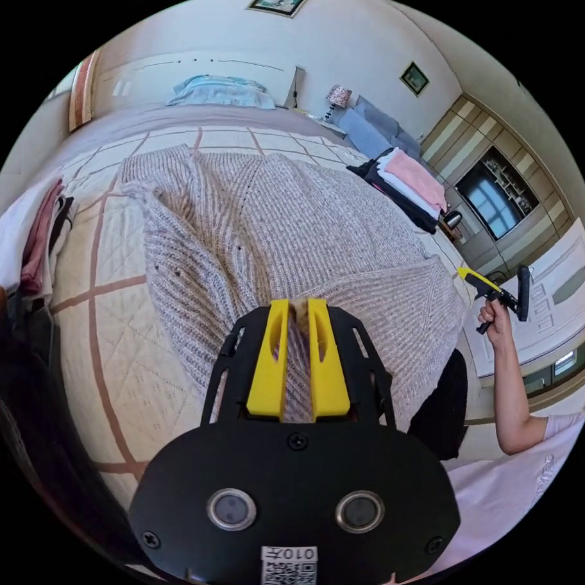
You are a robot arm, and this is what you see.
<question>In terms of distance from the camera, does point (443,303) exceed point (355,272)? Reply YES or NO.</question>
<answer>YES</answer>
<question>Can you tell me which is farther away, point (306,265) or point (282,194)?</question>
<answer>Point (282,194)</answer>
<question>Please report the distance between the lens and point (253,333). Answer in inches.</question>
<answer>4in</answer>
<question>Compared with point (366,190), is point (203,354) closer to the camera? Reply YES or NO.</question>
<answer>YES</answer>
